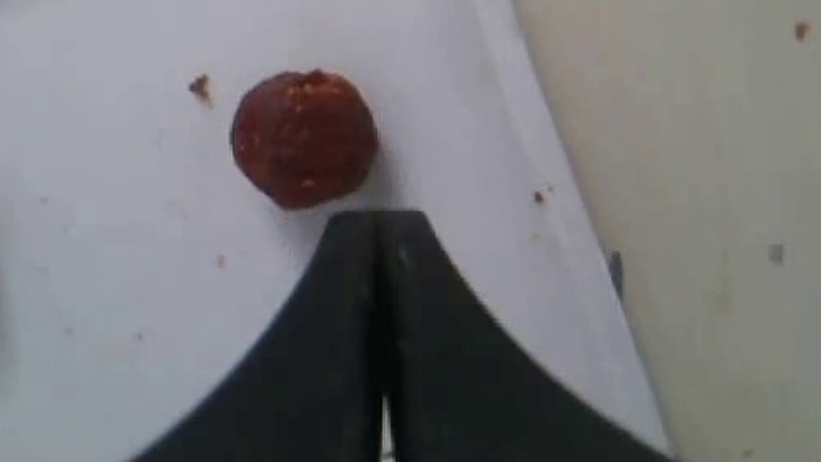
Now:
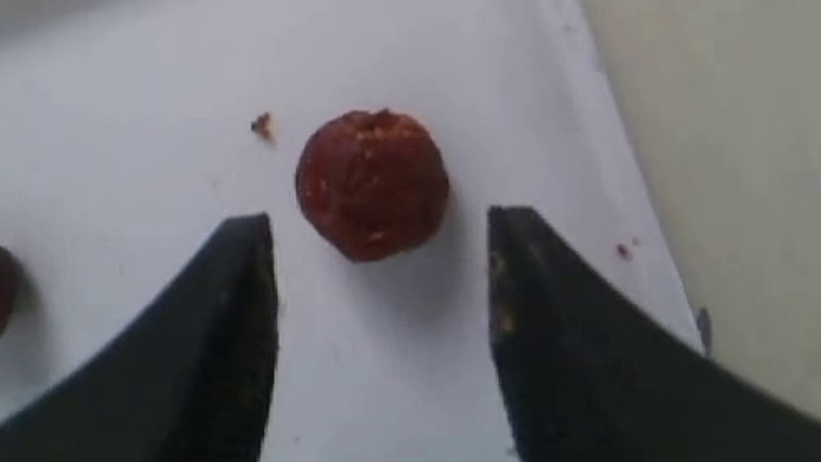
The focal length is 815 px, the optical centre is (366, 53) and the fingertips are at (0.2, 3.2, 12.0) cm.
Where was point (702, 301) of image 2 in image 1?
[615, 244]
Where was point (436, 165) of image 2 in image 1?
[363, 120]
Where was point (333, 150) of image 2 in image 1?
[265, 106]
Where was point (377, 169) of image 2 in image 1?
[306, 124]
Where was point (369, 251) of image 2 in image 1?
[301, 198]
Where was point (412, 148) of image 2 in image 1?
[341, 105]
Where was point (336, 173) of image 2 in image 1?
[268, 127]
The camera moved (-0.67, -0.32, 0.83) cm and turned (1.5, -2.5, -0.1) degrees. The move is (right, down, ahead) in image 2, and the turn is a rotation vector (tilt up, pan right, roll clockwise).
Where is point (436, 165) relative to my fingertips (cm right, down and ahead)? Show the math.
Match in image 1: (363, 120)
Lens distortion: small
Corrected for the turn = (363, 120) rotated by (-1.5, 2.5, 0.1) degrees = (398, 142)
Disparity in x = 398 − 436 = -38 px
Pixels from centre = 398 − 366 = 32 px
Depth = (focal length × move right − pixels from centre × move ahead) / disparity = (815 × (-0.67) − 32 × 0.83) / (-38) = (-546.05 − 26.56) / (-38) = -572.61 / (-38) = 15.1 cm
Right of the camera = (x − centre x) × depth / focal length = (436 − 366) × 15.1 / 815 = 1.3 cm
Down from the camera = (y − centre y) × depth / focal length = (165 − 53) × 15.1 / 815 = 2.1 cm
From the fingertips = (right, down, depth) − fingertips = (1.3, 2.1, 15.1) − (0.2, 3.2, 12.0) = (1.1, -1.1, 3.1) cm
Is that point where the fingertips would close? no
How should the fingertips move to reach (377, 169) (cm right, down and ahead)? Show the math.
Match in image 1: (306, 124)
Lens distortion: small
Corrected for the turn = (306, 124) rotated by (-1.5, 2.5, 0.1) degrees = (341, 145)
Disparity in x = 341 − 377 = -36 px
Pixels from centre = 341 − 366 = -25 px
Depth = (focal length × move right − pixels from centre × move ahead) / disparity = (815 × (-0.67) − (-25) × 0.83) / (-36) = (-546.05 − (-20.75)) / (-36) = -525.3 / (-36) = 14.6 cm
Right of the camera = (x − centre x) × depth / focal length = (377 − 366) × 14.6 / 815 = 0.2 cm
Down from the camera = (y − centre y) × depth / focal length = (169 − 53) × 14.6 / 815 = 2.1 cm
From the fingertips = (right, down, depth) − fingertips = (0.2, 2.1, 14.6) − (0.2, 3.2, 12.0) = (0.0, -1.1, 2.6) cm
Is that point where the fingertips would close? no
